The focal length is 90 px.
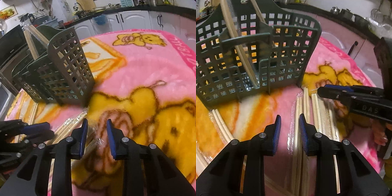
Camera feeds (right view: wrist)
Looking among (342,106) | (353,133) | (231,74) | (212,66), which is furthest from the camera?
(342,106)

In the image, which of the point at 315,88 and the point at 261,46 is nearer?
the point at 261,46

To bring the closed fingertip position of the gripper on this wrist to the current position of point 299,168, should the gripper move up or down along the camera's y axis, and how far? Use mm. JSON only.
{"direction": "down", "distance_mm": 56}

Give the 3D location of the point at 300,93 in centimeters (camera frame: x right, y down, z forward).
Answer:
(1.1, -0.9, 16.3)

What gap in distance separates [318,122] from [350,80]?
0.186 metres

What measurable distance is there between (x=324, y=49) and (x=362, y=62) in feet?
0.716

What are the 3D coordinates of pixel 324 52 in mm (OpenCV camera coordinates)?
(109, -159, 290)

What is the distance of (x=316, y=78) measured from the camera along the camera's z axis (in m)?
0.194

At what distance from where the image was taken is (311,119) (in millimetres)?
138

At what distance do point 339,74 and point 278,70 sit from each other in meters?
0.184

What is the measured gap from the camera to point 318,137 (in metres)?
0.074

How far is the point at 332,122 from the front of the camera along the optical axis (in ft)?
0.459

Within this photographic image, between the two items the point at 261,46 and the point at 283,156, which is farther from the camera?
the point at 261,46

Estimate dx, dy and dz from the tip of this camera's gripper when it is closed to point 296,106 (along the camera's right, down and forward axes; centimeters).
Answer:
(1.1, -1.9, 1.3)

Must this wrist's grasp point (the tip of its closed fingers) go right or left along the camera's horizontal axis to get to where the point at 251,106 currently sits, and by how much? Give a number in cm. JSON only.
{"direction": "left", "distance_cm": 5.6}

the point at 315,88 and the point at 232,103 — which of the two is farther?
the point at 315,88

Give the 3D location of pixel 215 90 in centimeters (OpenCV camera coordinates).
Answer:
(-10.3, -0.9, 9.0)

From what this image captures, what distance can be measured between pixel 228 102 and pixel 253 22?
13.5 cm

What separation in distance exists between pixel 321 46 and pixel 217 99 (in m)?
0.381

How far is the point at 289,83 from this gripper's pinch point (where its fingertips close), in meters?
0.064

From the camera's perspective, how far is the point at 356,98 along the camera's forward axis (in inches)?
3.55

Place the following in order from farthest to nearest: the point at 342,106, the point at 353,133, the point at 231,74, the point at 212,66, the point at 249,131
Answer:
the point at 342,106 > the point at 353,133 > the point at 249,131 > the point at 231,74 > the point at 212,66

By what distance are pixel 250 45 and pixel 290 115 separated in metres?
0.132

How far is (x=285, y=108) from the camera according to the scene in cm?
14.0

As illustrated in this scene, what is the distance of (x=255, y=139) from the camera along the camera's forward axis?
69 mm

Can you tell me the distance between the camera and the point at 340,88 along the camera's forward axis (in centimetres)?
13.6

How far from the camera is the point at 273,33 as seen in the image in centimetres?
7.4
